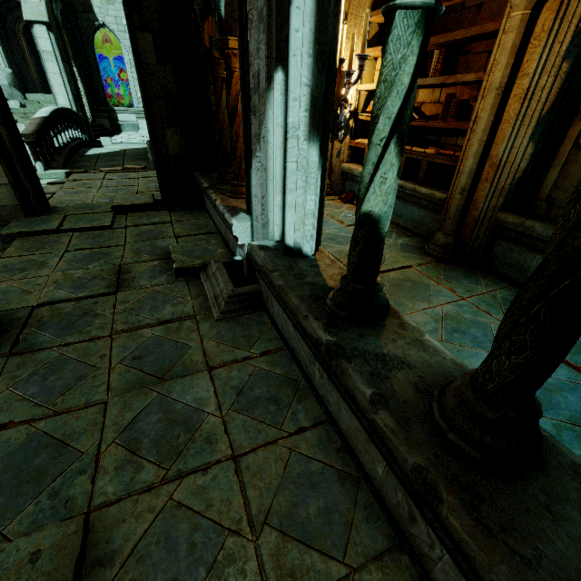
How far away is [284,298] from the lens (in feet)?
7.14

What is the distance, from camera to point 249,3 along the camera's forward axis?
2.40 meters

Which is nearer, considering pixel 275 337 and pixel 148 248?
pixel 275 337

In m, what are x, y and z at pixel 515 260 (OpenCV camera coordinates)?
(3.17, -0.42, 4.10)

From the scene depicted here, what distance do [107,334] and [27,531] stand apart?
1617 millimetres

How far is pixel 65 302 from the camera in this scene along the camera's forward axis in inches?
129

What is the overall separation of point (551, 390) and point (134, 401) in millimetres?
3463

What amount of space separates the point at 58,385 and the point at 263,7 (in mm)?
3338

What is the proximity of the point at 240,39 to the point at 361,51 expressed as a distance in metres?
1.17

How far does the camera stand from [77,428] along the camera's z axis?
2.05 metres

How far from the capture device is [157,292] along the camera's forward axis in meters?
3.47

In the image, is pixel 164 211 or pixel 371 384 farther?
pixel 164 211

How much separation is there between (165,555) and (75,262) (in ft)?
13.0

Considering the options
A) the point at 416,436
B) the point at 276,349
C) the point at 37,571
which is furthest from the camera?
the point at 276,349

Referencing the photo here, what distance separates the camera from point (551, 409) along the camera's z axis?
92.7 inches

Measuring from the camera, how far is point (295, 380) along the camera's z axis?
245 centimetres

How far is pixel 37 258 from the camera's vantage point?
13.8 ft

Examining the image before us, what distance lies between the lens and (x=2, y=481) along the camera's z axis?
5.74 ft

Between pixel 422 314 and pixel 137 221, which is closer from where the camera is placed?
pixel 422 314

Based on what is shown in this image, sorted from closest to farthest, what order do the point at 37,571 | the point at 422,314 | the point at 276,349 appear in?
the point at 37,571, the point at 276,349, the point at 422,314

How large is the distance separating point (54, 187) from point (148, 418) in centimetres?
837

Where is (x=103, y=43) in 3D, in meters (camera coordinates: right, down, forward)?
(-15.33, -20.33, 23.88)

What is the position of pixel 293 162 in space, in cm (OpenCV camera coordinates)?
(3, -101, 229)
